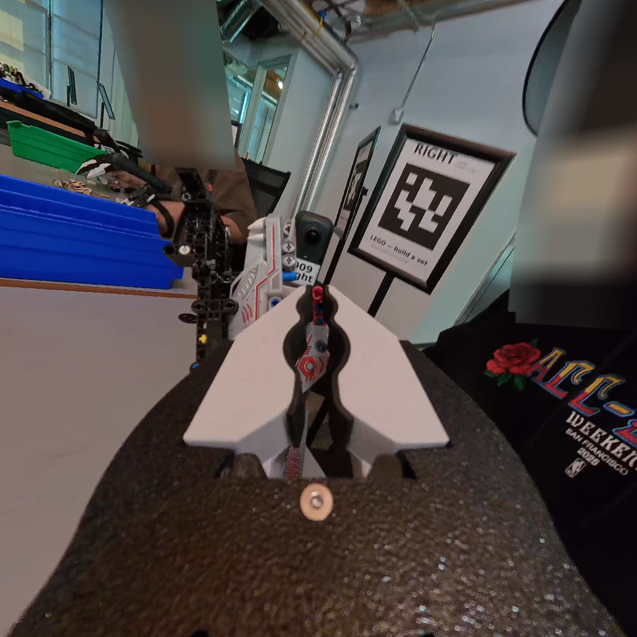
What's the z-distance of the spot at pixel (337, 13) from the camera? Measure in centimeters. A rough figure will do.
About 307 cm.
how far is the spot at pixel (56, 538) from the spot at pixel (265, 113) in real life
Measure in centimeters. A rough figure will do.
About 543 cm.
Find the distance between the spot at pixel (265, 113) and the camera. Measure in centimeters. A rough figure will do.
About 431 cm.
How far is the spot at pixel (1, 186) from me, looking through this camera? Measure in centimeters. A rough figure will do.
About 47 cm.
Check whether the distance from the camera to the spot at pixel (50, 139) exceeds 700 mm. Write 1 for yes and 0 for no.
1
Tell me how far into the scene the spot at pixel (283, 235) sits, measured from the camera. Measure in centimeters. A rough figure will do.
About 16 cm.
